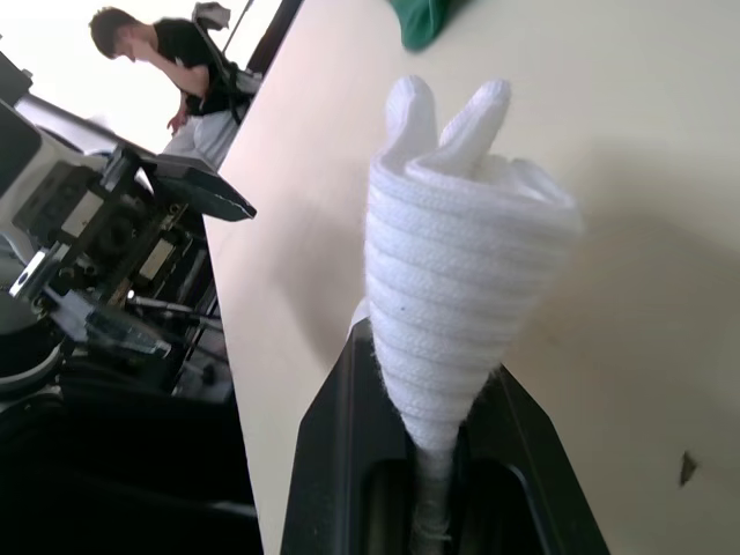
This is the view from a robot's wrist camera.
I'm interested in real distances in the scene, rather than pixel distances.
Q1. dist pixel [511, 322] to pixel [370, 236]?
A1. 1 inch.

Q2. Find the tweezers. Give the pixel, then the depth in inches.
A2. Not in this picture.

Q3. depth of the white fabric
A3. 2 inches.

